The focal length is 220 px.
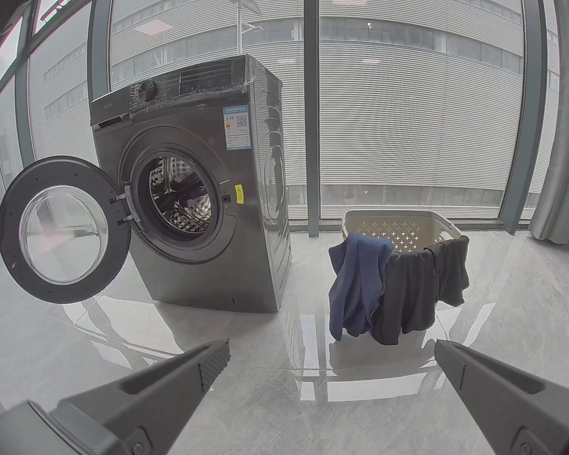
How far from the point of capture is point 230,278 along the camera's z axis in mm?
763

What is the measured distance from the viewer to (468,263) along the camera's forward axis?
91.7cm

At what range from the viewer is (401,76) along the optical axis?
3.290 feet

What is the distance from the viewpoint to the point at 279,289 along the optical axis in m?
0.83

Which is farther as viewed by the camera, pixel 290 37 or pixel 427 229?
pixel 290 37

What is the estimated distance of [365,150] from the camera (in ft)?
4.04

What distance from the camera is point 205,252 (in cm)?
73.1

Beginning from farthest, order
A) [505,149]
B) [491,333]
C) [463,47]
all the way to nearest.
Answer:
1. [505,149]
2. [463,47]
3. [491,333]

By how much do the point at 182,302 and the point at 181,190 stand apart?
468mm

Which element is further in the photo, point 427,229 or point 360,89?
point 360,89

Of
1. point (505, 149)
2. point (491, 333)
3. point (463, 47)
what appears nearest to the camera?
point (491, 333)

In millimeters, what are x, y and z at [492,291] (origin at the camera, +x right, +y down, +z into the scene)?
(934, 299, 707)

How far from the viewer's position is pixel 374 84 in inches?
41.54

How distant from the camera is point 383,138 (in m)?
1.18

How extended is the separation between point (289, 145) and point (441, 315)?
1163 mm

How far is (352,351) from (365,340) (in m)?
0.06

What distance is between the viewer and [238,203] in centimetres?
62.8

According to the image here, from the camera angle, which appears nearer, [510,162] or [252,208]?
[252,208]

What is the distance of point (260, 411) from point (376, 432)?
30.9cm

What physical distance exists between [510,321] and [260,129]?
45.04 inches

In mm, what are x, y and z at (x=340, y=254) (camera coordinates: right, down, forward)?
(159, 78, 613)

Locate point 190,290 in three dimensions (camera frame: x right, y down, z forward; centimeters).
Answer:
(-37.3, 24.1, 83.5)

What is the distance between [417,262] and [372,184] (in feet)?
2.91
